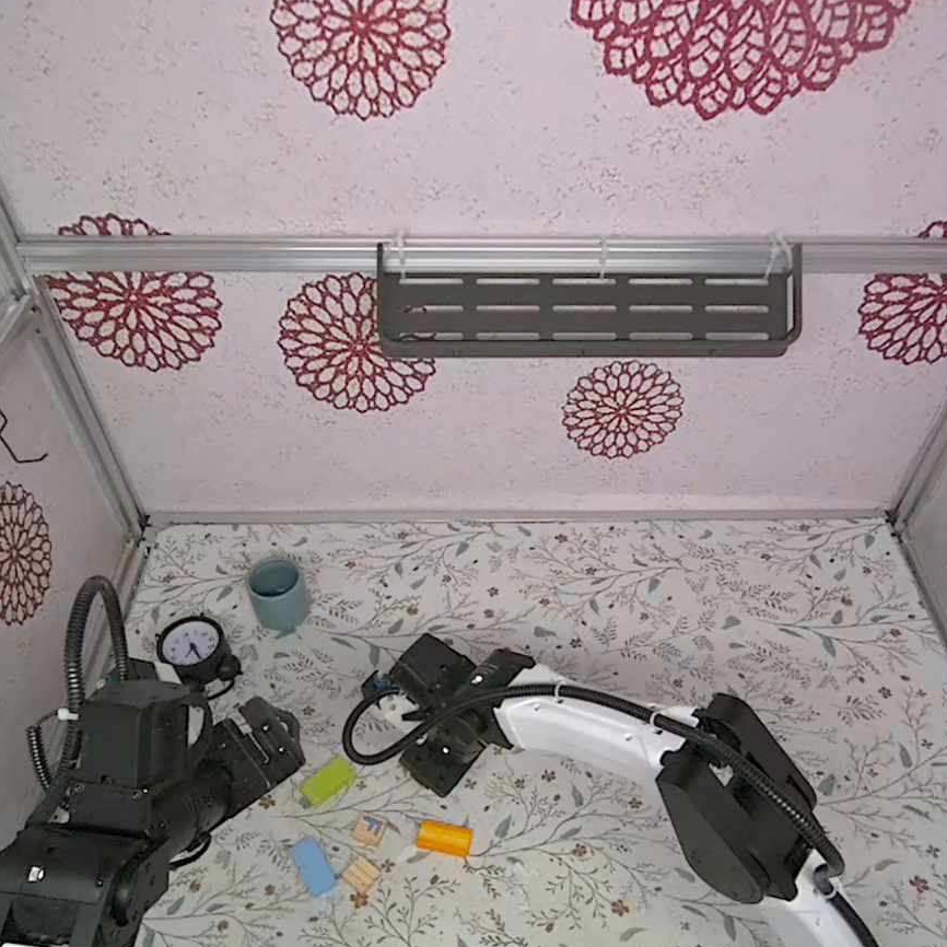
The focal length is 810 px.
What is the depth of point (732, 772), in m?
0.632
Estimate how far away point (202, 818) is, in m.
0.580
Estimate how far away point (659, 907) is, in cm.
87.2
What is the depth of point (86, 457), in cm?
115.2
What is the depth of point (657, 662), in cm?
107.7
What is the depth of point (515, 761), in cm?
98.2
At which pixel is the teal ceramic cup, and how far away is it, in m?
(281, 594), 1.056 m
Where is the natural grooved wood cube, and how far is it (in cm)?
(361, 873), 87.9 cm
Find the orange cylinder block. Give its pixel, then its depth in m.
(455, 841), 0.904 m
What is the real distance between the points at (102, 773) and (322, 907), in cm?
43.4
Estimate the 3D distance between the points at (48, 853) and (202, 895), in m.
0.455
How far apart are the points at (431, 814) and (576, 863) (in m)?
0.174
